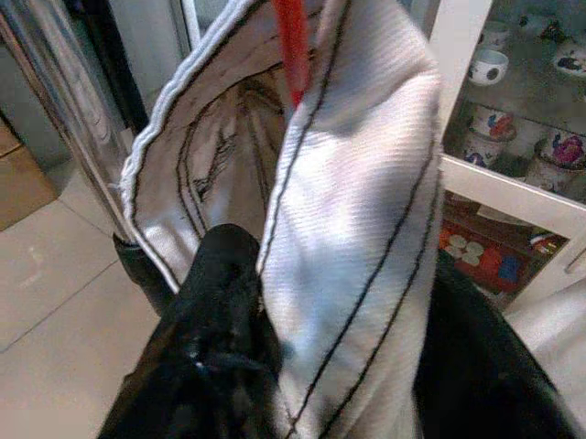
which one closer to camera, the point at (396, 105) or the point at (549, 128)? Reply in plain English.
Looks like the point at (396, 105).
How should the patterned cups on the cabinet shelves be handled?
Gently, as they may break
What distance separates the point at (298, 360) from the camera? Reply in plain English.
The depth is 6.2cm.
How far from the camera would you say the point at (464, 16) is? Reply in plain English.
It's 46.1cm away.
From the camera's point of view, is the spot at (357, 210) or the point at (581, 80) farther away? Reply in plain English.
The point at (581, 80) is further away.
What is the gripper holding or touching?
White fabric with dark stitching
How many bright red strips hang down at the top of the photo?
There is one bright red strip.
